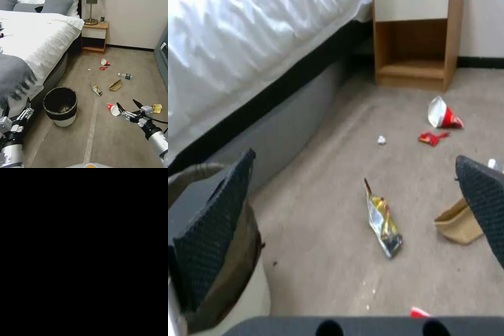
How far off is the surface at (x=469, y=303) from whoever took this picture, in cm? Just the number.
50.3
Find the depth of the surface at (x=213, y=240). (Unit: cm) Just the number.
8.4
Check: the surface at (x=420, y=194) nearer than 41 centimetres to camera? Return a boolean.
false
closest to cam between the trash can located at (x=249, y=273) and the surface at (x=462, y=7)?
trash can located at (x=249, y=273)
